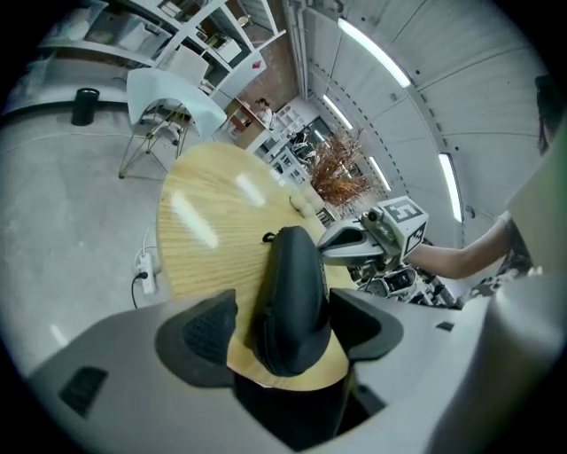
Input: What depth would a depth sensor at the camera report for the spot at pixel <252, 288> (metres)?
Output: 0.130
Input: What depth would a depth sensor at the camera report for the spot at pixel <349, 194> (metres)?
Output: 0.346
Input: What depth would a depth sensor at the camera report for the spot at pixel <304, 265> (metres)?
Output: 0.117
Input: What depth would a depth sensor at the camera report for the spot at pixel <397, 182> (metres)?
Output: 3.143
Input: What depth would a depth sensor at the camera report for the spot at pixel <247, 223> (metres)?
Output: 0.185
